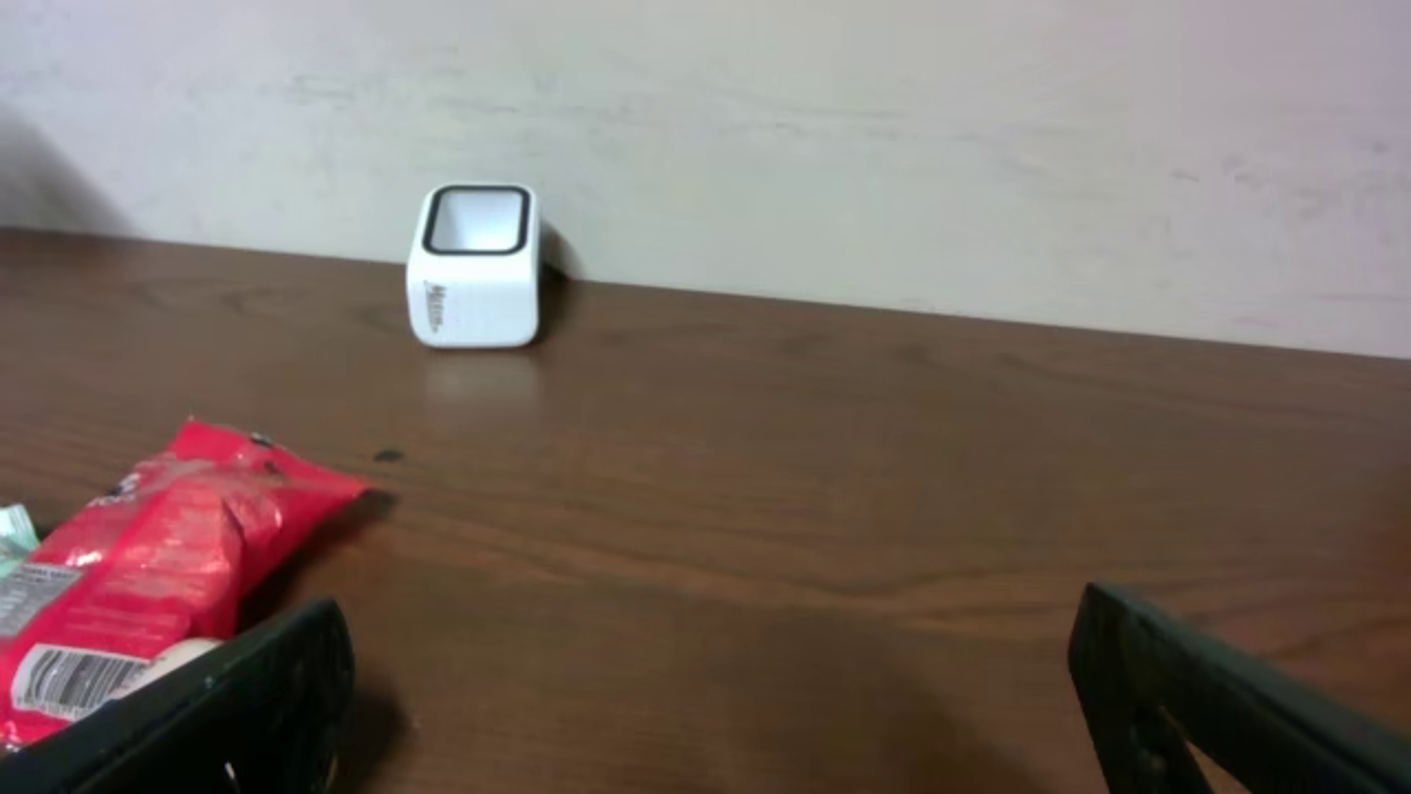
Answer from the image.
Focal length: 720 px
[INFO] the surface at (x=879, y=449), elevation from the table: 0.0 centimeters
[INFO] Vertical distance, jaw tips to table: 16.4 centimeters
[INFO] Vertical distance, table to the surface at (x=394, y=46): 17.6 centimeters
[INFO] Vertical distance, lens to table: 24.3 centimeters
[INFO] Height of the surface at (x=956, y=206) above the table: 9.0 centimeters
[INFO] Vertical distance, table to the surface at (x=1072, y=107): 16.5 centimeters
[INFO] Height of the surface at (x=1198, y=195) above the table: 11.3 centimeters
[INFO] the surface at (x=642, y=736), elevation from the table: 0.0 centimeters
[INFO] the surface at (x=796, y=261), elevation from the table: 3.4 centimeters
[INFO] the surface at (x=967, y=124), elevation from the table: 14.9 centimeters
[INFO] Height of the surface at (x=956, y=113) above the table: 15.6 centimeters
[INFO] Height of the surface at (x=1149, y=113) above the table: 16.5 centimeters
